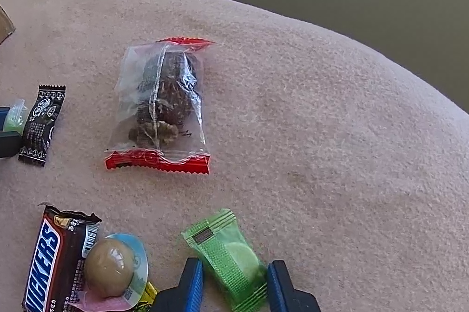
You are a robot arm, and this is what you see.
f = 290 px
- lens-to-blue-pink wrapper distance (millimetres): 115
